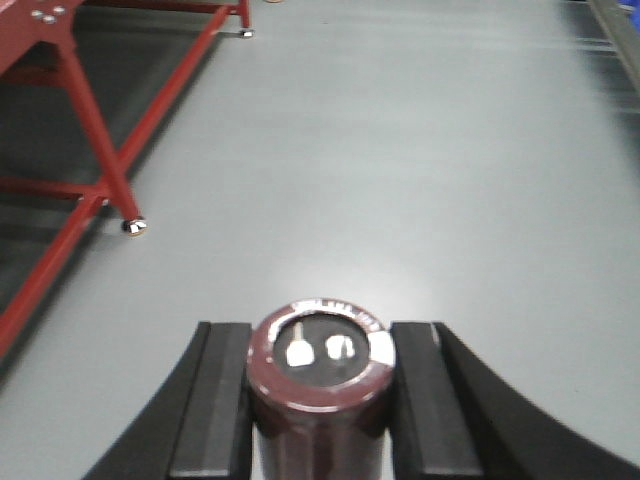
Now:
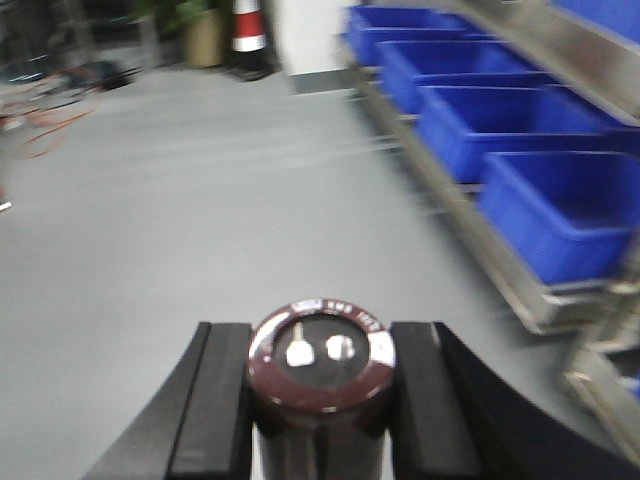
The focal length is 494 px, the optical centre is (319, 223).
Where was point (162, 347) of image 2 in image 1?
[220, 226]
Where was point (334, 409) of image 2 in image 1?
moved
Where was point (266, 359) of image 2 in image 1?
moved
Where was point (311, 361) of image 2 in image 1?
moved
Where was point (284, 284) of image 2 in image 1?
[330, 181]
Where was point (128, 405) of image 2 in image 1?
[193, 270]
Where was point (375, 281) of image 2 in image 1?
[415, 183]
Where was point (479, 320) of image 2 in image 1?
[512, 222]
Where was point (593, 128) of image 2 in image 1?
out of view
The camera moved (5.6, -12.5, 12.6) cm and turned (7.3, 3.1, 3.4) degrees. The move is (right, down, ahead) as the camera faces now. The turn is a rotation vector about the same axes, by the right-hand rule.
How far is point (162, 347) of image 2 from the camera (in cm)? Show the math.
Same point in image 1: (220, 226)
Lens distortion: small
Without the rotation = (220, 226) rotated by (-7.3, -3.1, -3.4) degrees = (193, 297)
Shift in y = 297 - 347 = -50 px
Pixels from centre = 297 - 223 = 74 px
Depth = (focal length * move down - pixels from centre * move ahead) / shift = (494 * (-12.5) - 74 * 12.6) / (-50) = (-6175 - 932.4) / (-50) = -7107.4 / (-50) = 142.1 cm
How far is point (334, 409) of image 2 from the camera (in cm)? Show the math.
Same point in image 1: it moved, so can't triangulate
Estimated depth: about 10.3 cm
